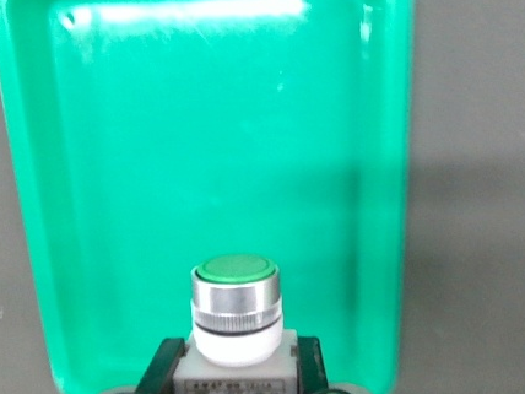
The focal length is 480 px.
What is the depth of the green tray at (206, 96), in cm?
32.4
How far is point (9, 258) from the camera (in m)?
0.372
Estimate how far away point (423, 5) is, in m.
0.307
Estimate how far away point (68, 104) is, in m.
0.335
